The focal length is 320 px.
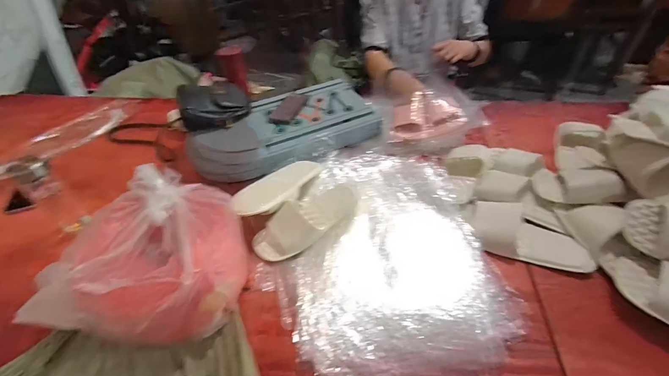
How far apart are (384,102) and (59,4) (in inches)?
77.74

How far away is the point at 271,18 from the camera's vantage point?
2491 millimetres

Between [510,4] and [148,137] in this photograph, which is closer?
[148,137]

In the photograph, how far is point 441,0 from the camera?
1.08 m

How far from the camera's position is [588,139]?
70.8cm

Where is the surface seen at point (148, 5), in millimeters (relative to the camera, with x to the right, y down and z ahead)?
(-1226, -1201, 2123)

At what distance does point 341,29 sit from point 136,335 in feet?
7.15

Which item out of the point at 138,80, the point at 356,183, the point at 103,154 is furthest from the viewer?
the point at 138,80

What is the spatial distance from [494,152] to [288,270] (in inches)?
22.64

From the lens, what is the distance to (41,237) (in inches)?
31.74

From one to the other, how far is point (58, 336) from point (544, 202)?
0.93 meters

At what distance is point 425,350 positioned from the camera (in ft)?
1.65

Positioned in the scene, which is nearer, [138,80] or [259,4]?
[138,80]

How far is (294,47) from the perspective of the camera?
2.50 m

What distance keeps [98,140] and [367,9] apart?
3.179 ft

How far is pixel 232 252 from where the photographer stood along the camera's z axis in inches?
23.10

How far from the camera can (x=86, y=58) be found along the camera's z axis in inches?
67.11

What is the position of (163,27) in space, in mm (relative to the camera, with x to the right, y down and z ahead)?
(-1164, -1093, 2191)

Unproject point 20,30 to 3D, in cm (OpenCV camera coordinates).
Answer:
(-161.0, -81.1, 165.7)

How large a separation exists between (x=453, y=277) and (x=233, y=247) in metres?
0.40

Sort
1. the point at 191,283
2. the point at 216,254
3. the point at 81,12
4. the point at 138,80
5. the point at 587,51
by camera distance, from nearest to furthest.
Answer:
the point at 191,283, the point at 216,254, the point at 138,80, the point at 81,12, the point at 587,51

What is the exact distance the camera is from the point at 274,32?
253.3 centimetres

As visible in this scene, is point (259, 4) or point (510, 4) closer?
point (510, 4)
